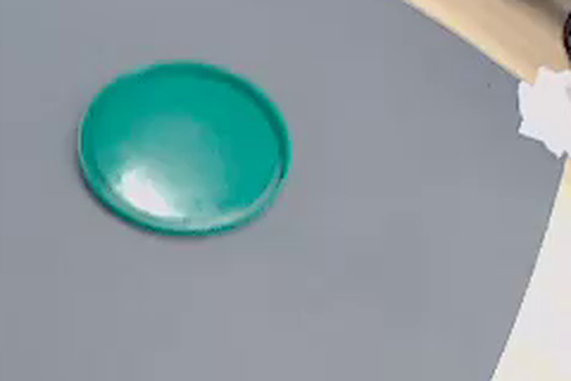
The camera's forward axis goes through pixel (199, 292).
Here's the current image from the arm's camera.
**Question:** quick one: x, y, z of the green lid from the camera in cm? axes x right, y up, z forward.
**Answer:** [-0.6, 5.6, 27.1]

